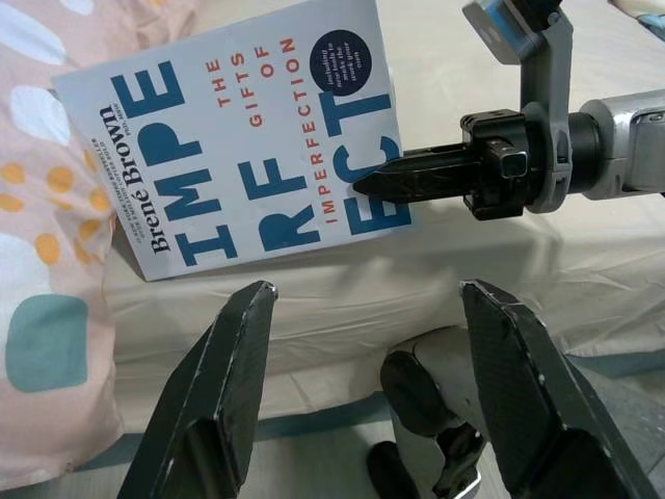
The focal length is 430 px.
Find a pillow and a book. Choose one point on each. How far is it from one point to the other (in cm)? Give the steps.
Pillow: at (58, 415), depth ≈ 20.9 cm
Book: at (234, 134), depth ≈ 25.6 cm
Offset across the image ≈ 16.9 cm
Depth offset = 25.6 − 20.9 = 4.7 cm
Straight-line distance = √(offset across the image² + depth offset²) = √(16.9² + 4.7²) = 17.5 cm
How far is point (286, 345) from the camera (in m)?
0.335
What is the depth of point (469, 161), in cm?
25.0
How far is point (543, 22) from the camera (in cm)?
21.2
